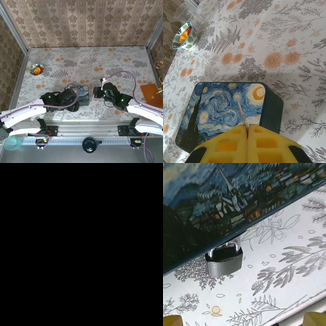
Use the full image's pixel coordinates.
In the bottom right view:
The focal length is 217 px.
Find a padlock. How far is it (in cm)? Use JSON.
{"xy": [224, 263], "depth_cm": 18.0}
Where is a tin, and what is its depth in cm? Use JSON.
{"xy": [199, 178], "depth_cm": 12.4}
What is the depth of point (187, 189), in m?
0.124
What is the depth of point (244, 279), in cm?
21.0
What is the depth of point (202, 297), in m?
0.204
